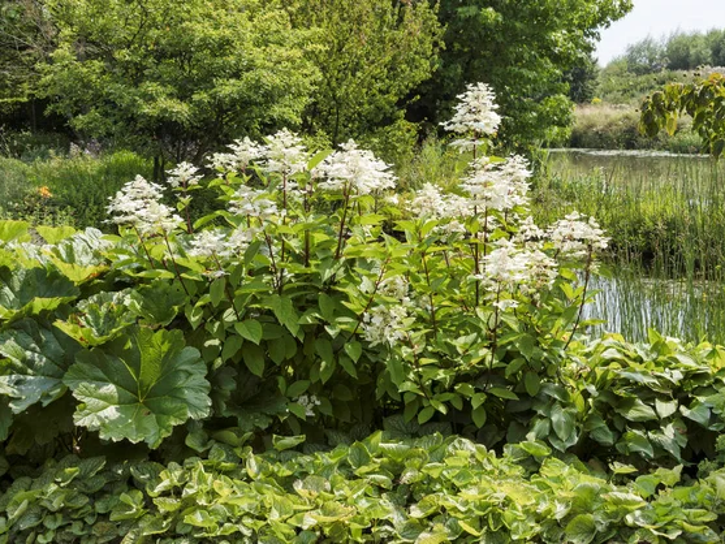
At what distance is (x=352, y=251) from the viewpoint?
95.6 inches

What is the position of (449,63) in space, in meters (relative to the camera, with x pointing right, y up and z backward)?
(1.67, 4.01, -14.29)

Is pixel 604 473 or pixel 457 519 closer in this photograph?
pixel 457 519

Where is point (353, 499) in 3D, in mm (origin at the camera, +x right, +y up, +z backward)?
(-24, -610, -2002)

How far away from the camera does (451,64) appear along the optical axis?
46.1ft

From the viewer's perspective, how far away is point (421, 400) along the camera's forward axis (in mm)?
2496

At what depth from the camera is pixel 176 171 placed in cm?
260

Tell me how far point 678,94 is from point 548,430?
250 centimetres

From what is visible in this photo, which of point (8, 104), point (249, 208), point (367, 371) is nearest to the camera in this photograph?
point (249, 208)

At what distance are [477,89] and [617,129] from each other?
24.0 metres

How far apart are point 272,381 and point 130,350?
50cm

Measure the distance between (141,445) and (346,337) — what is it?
29.3 inches

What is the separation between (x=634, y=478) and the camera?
2.37m

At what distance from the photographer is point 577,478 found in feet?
6.93

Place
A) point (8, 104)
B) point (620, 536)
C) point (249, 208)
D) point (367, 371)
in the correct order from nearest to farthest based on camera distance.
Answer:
point (620, 536) → point (249, 208) → point (367, 371) → point (8, 104)

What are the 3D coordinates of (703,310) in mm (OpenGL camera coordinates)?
(1613, -182, -3519)

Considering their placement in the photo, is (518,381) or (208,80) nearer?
(518,381)

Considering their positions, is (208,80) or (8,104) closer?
(208,80)

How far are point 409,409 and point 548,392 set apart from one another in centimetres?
46

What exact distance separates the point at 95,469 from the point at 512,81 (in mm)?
13293

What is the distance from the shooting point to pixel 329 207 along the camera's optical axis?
817 cm

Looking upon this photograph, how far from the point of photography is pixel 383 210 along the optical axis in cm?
268

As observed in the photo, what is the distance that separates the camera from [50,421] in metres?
2.38
